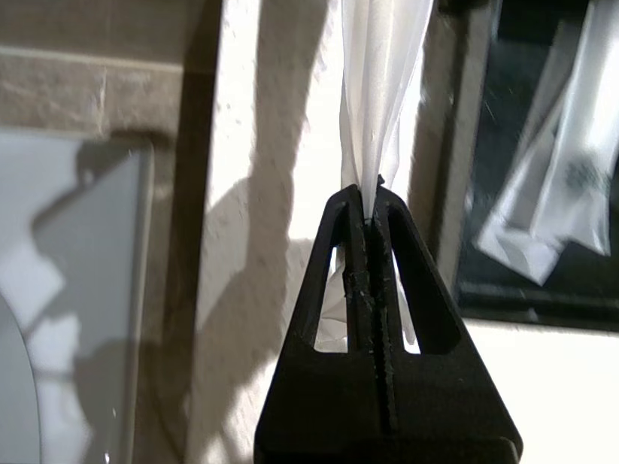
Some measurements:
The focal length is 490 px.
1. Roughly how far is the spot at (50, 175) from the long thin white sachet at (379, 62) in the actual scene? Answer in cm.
40.8
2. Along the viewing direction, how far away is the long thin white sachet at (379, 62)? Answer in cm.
13.2
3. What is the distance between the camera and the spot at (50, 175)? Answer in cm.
45.0
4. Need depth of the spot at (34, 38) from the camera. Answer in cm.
46.9
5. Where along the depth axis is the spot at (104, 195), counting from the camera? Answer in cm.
45.5
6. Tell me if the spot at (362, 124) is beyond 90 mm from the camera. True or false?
True
